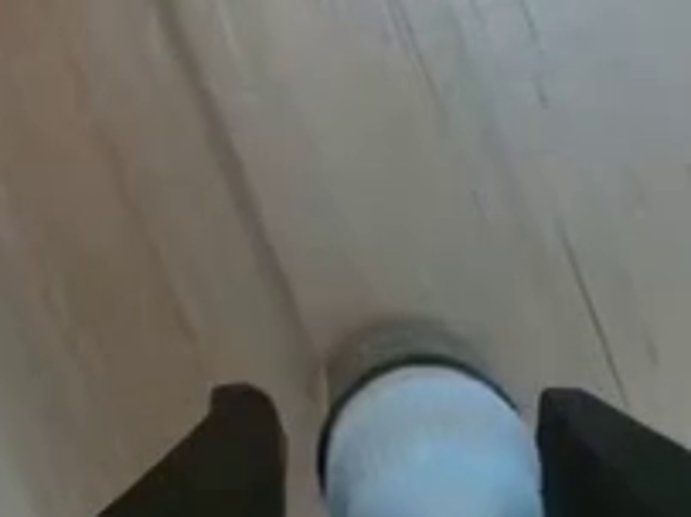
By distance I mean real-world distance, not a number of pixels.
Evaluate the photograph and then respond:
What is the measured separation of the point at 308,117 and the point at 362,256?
16mm

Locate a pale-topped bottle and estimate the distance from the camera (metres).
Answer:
(423, 484), 0.088 metres

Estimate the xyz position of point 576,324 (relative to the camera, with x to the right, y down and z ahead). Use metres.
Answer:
(0.025, 0.007, 0.120)

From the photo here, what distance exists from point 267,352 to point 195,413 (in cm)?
1.0

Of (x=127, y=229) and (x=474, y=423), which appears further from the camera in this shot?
(x=127, y=229)

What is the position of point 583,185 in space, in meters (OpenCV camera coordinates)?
(0.025, -0.008, 0.119)

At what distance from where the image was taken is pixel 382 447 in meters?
0.092

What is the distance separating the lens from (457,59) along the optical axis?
0.117m

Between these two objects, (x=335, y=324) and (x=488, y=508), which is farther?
(x=335, y=324)

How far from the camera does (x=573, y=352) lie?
120mm

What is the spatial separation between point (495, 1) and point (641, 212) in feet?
0.090

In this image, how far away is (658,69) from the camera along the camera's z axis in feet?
0.386

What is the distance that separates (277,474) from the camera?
8.9 cm

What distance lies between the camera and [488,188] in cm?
11.8

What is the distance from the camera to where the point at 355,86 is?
117mm

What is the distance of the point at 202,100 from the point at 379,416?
42 mm

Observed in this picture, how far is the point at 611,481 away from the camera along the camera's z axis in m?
0.086
